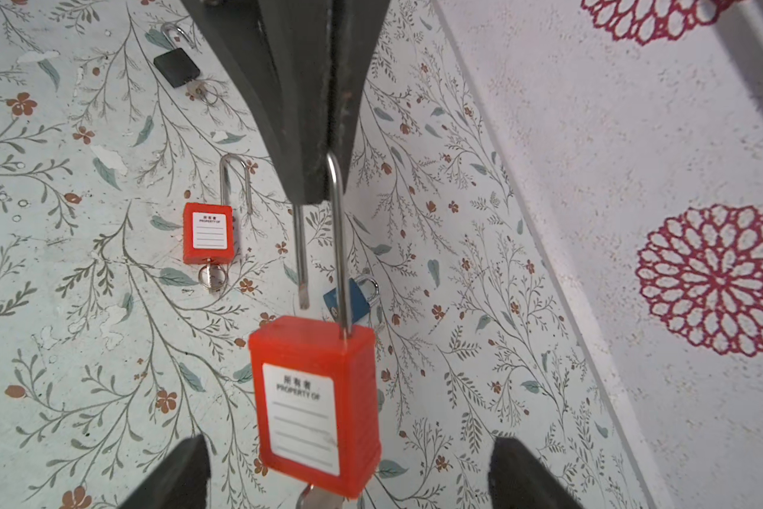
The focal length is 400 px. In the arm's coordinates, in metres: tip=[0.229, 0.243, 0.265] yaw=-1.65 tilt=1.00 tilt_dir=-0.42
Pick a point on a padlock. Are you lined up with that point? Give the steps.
Padlock: pixel (208, 221)
Spot straight below the gripper: (286, 454)
Error right in the picture ≈ -0.014 m
Error up in the picture ≈ 0.159 m
Picture right, in the arm's axes = (cos(yaw), sin(yaw)) = (cos(-1.65), sin(-1.65)) = (-0.079, -0.997)
Picture up, in the arm's axes = (-sin(yaw), cos(yaw)) = (0.997, -0.079)
Move = error right × picture right + error up × picture up = -0.014 × (-0.079, -0.997) + 0.159 × (0.997, -0.079) = (0.160, 0.001) m
Target = tip + move = (0.229, 0.243) + (0.160, 0.001) = (0.389, 0.244) m
Distance to move = √(0.160² + 0.001²) = 0.160 m
Lined up (within 0.02 m)? 0.160 ≥ 0.02, so no
